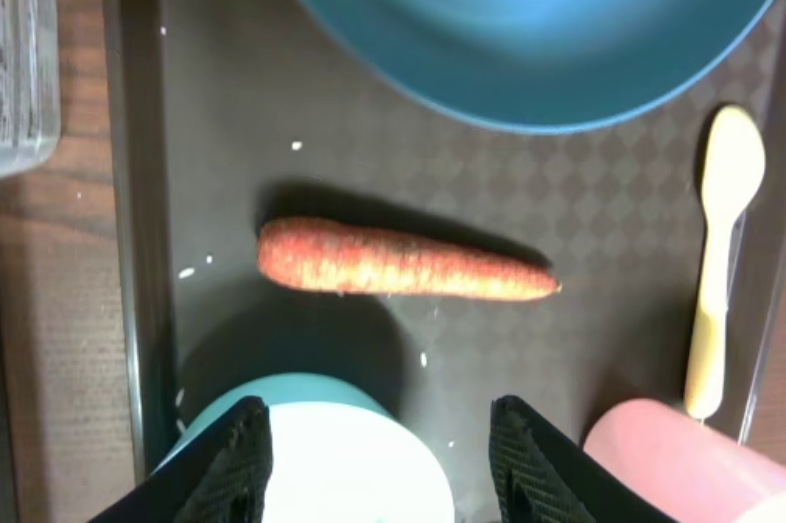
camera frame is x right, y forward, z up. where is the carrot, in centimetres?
-1.9, 18.2, -0.4

